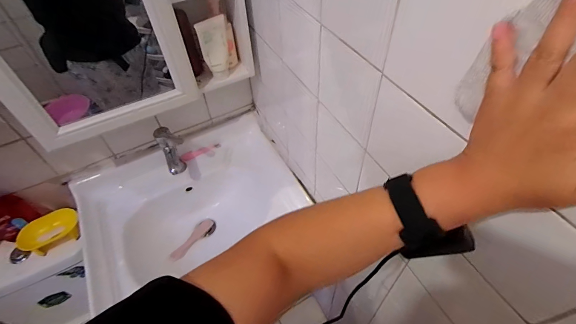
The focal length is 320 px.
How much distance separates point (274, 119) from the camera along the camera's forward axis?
100.5 centimetres

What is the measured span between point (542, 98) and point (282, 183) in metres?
0.946

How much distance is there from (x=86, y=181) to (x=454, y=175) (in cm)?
106.8

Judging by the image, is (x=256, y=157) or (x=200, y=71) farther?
(x=256, y=157)

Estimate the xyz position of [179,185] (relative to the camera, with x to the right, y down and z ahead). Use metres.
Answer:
(-0.360, 0.077, 1.045)

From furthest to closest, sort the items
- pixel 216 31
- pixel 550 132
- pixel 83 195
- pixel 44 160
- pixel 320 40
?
pixel 83 195 > pixel 44 160 > pixel 216 31 > pixel 320 40 > pixel 550 132

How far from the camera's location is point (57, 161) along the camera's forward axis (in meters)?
0.921

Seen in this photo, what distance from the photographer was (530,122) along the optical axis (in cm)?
22.6

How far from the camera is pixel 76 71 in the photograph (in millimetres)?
1225

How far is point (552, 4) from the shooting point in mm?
209

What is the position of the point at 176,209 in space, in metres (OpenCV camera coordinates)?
(-0.373, 0.159, 1.059)

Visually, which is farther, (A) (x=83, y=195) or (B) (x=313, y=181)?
(A) (x=83, y=195)

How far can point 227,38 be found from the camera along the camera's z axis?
0.799 meters

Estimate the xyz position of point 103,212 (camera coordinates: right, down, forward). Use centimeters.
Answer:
(-57.1, 15.7, 98.2)

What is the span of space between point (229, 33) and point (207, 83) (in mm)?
141

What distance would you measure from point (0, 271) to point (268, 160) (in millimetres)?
879

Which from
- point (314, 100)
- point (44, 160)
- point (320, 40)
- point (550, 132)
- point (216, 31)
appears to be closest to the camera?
point (550, 132)

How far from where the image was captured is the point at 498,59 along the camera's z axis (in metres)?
0.246

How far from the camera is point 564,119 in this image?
0.212 metres

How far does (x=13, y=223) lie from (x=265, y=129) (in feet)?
2.614

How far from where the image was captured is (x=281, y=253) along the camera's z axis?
327 millimetres

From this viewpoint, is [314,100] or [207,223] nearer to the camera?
[314,100]

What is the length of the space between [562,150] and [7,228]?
124.8 cm
